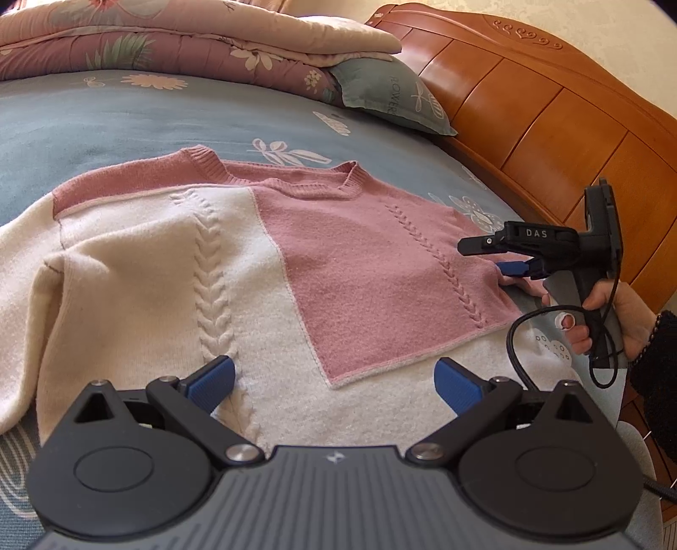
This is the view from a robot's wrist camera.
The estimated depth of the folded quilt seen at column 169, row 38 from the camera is 502 mm.
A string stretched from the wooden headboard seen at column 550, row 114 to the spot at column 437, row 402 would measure 996 mm.
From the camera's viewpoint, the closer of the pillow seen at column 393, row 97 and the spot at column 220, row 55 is the spot at column 220, row 55.
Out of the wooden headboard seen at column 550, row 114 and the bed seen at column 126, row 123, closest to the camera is the bed.
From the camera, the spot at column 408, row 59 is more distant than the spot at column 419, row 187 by 550 mm.
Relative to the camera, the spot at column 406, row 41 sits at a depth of 1091 mm.
